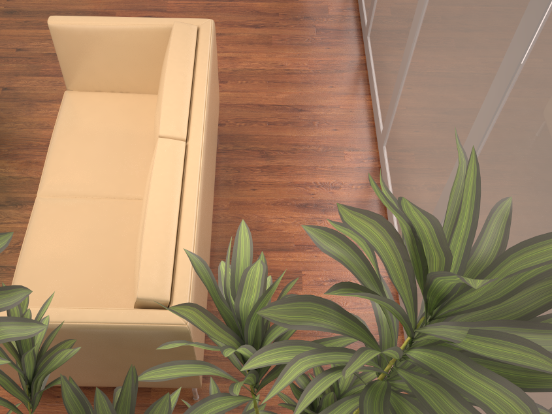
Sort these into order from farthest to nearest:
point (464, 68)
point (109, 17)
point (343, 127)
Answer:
point (343, 127)
point (109, 17)
point (464, 68)

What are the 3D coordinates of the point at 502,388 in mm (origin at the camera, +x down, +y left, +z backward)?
(281, -350, -887)

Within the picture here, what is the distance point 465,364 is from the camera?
958 mm

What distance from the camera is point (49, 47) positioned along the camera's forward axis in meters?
4.14

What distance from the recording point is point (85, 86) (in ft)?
10.8

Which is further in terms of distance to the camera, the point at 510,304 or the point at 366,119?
the point at 366,119

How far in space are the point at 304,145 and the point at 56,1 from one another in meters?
2.32

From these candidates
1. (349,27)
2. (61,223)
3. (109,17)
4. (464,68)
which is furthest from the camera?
(349,27)

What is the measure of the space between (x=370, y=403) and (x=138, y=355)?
4.43 ft

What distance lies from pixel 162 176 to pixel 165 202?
13 centimetres

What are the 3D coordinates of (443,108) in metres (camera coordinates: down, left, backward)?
(-0.40, -0.69, -2.45)

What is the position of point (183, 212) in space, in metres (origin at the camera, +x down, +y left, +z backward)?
(0.02, 0.37, -2.32)

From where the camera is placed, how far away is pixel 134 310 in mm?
2049

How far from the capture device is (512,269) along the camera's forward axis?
917 millimetres

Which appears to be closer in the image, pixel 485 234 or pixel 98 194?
pixel 485 234

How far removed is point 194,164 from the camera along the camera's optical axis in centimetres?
248

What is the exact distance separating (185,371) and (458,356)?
779 mm

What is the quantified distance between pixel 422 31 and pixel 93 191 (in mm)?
1758

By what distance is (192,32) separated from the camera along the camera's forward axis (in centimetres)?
297

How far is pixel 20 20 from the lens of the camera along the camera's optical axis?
430 cm

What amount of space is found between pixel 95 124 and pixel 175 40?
64 cm

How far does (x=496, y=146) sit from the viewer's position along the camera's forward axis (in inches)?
75.0

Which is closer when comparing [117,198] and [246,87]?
[117,198]
